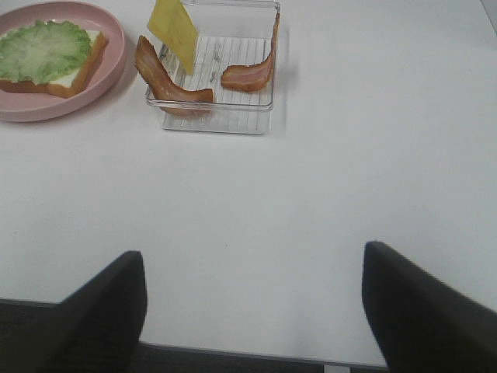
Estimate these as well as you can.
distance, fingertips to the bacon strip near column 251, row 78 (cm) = 37
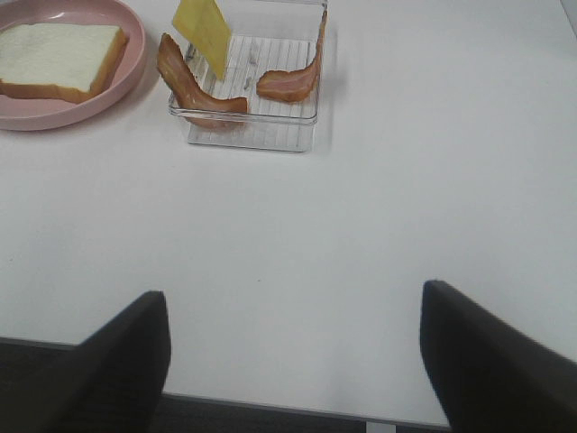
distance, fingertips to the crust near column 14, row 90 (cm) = 45
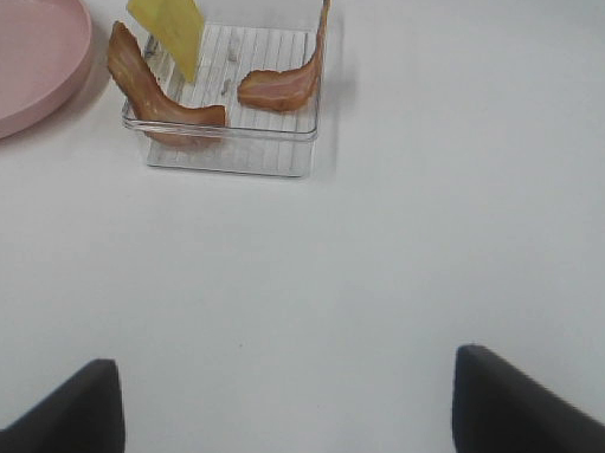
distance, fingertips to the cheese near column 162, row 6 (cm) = 40
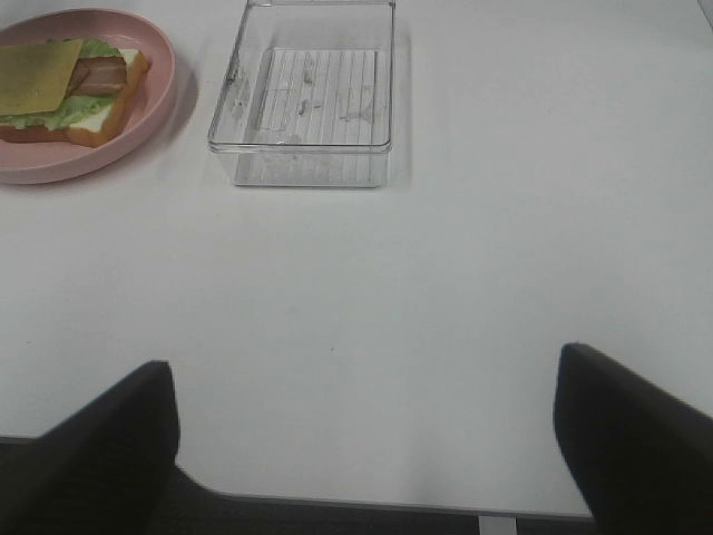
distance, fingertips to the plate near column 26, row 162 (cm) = 43
